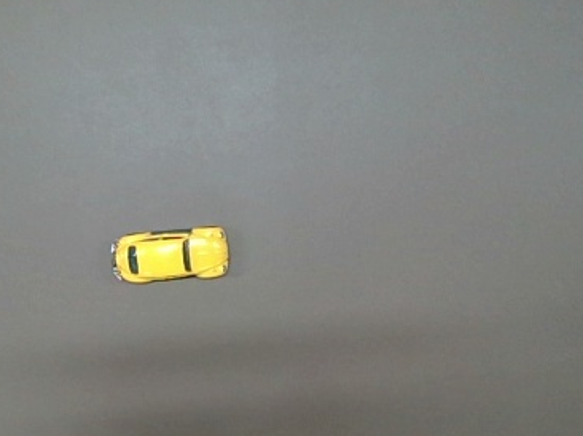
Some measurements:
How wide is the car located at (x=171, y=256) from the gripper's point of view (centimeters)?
The true width of the car located at (x=171, y=256) is 4.4 centimeters.
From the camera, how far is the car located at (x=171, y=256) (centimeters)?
The distance from the camera to the car located at (x=171, y=256) is 56.7 centimeters.
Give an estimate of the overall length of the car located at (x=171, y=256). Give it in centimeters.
The physical length of the car located at (x=171, y=256) comes to roughly 10.7 centimeters.
